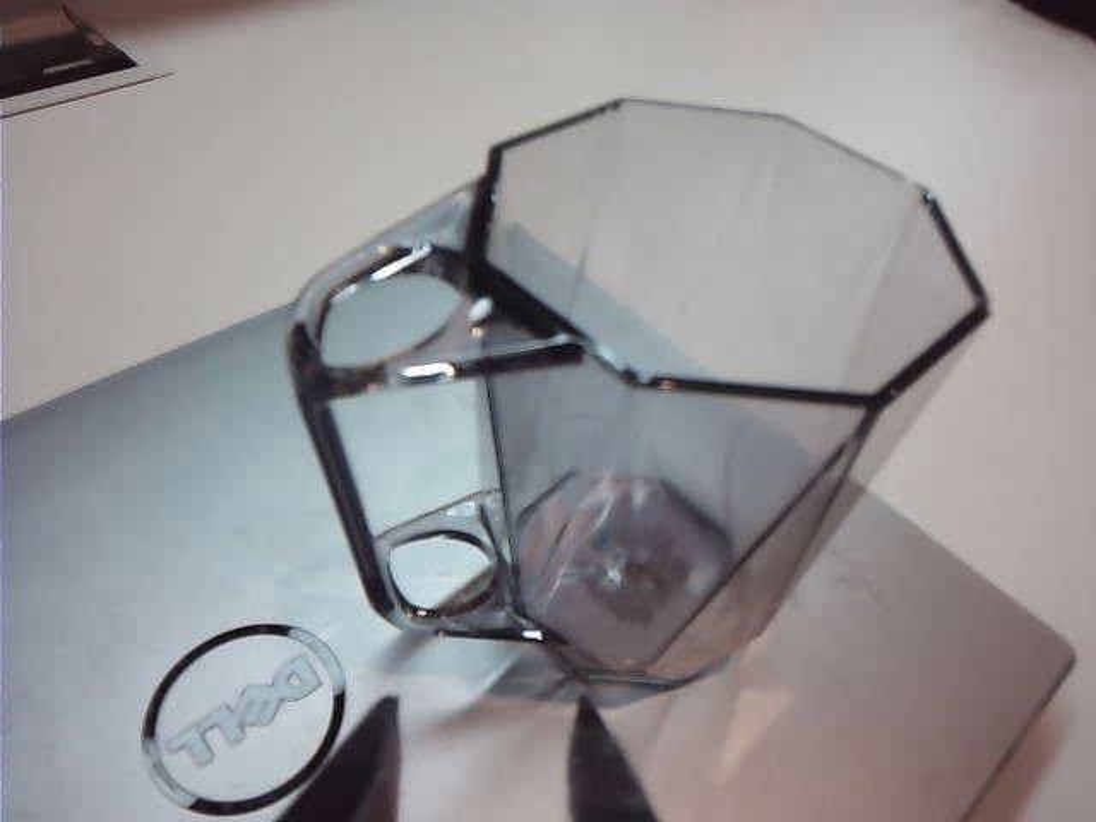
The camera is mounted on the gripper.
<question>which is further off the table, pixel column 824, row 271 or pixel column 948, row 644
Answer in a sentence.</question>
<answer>Pixel column 824, row 271 is higher.</answer>
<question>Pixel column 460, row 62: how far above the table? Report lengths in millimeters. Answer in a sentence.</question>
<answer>It's 0 mm up.</answer>
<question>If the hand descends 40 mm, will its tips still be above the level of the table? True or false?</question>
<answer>true</answer>
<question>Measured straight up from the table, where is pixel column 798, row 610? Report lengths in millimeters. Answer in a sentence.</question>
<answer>It's 20 mm up.</answer>
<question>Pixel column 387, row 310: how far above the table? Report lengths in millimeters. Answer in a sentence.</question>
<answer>Its height is 20 mm.</answer>
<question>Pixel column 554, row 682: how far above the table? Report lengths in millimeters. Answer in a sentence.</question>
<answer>Its height is 20 mm.</answer>
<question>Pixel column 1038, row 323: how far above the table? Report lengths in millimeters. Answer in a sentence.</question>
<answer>It's 0 mm up.</answer>
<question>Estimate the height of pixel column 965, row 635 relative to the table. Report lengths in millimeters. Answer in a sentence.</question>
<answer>Its height is 19 mm.</answer>
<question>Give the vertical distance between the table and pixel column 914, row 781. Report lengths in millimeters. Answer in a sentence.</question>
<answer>Its height is 19 mm.</answer>
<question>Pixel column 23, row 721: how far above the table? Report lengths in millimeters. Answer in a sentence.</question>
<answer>It's 21 mm up.</answer>
